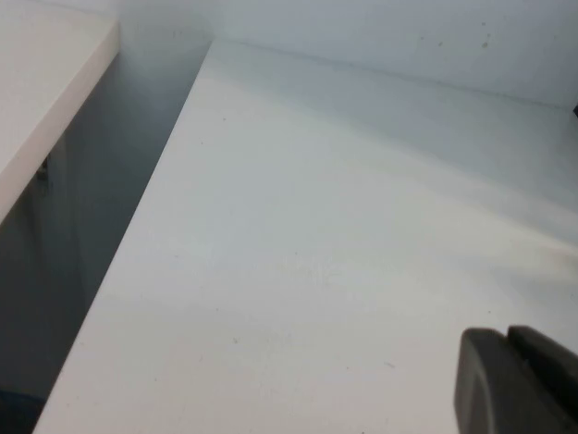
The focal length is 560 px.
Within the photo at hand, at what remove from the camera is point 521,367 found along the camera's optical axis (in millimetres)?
91

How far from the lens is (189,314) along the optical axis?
0.29 metres

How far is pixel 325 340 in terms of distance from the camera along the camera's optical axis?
29.5cm

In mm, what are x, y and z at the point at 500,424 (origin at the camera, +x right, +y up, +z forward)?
(29, -28, 77)

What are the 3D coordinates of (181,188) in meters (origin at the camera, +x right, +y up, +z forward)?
(-0.071, 0.019, 0.371)

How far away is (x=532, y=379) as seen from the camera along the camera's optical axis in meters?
0.09

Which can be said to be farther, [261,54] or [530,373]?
[261,54]

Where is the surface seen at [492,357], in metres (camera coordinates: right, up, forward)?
(0.035, -0.024, 0.095)

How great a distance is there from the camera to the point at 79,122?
0.64 metres

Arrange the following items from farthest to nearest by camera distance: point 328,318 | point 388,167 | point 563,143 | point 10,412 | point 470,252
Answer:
1. point 10,412
2. point 563,143
3. point 388,167
4. point 470,252
5. point 328,318

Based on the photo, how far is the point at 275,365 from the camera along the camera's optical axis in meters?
0.28

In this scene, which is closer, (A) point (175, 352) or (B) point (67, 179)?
(A) point (175, 352)

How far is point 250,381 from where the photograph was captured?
10.48 inches

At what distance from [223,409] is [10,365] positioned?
78.0 centimetres

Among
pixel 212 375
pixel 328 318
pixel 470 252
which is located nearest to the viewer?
pixel 212 375

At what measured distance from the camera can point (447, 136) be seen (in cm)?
49.3

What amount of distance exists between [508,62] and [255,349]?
16.79 inches

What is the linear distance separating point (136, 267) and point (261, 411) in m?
0.11

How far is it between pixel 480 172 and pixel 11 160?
0.35 metres

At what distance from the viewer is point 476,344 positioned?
10.3 centimetres

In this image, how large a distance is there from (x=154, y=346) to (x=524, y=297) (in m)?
0.23

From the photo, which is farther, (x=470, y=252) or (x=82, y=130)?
(x=82, y=130)

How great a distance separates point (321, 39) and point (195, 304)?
35.4cm
